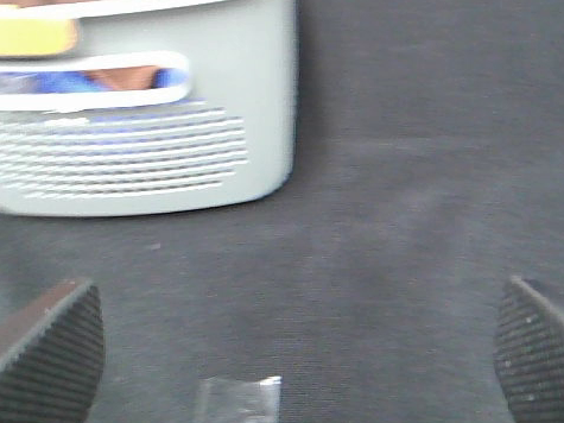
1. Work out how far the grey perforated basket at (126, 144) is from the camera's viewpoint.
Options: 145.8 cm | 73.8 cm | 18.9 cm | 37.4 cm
37.4 cm
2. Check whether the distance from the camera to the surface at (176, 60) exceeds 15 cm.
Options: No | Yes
Yes
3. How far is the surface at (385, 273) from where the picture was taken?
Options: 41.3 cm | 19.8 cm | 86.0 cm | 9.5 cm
41.3 cm
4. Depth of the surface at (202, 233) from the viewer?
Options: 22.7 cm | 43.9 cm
43.9 cm
